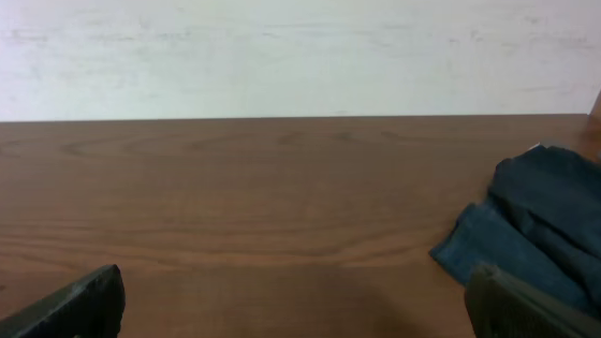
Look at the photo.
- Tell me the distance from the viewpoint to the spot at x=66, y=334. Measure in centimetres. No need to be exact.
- Somewhere near 7 cm.
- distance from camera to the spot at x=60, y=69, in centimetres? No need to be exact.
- I'd estimate 56 cm.
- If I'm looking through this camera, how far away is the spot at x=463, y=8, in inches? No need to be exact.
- About 21 in.
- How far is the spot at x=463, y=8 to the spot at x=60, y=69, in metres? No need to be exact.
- It comes to 0.65 m.
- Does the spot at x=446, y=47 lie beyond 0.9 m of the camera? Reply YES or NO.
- NO
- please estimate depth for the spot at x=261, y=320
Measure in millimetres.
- The camera is 275 mm from the spot at x=261, y=320.
